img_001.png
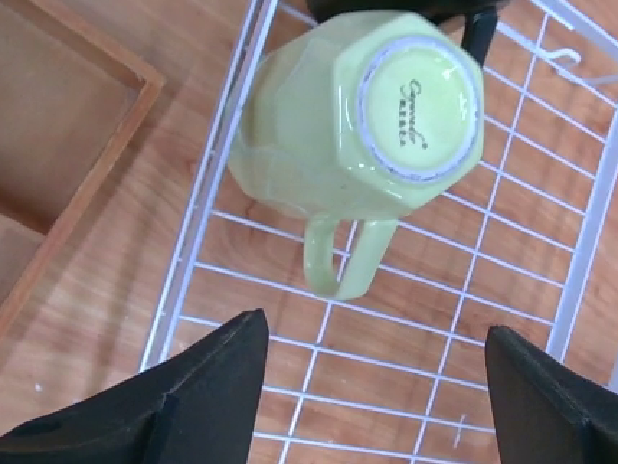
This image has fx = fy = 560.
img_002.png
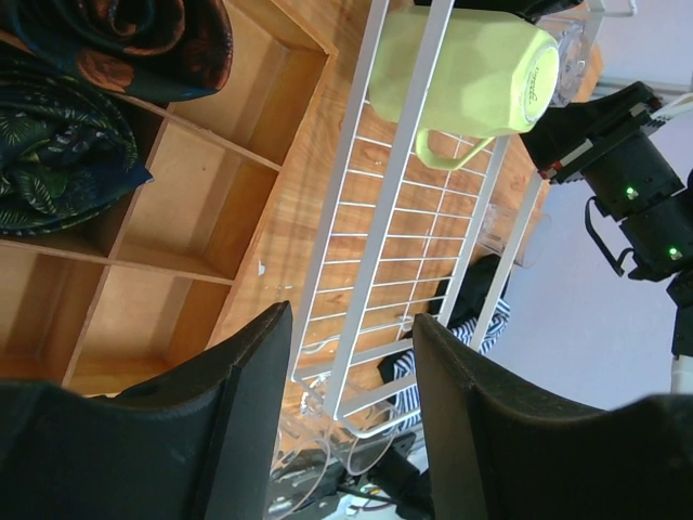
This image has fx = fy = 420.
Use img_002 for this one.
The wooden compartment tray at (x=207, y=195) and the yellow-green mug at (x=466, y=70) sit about 190 mm from each other.
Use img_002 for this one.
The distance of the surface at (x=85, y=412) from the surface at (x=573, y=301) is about 920 mm.
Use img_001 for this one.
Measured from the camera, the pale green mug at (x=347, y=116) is 180 mm away.
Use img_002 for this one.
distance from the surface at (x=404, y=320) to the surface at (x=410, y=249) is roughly 105 mm
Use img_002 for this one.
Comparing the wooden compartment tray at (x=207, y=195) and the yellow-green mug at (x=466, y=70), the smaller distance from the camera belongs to the yellow-green mug.
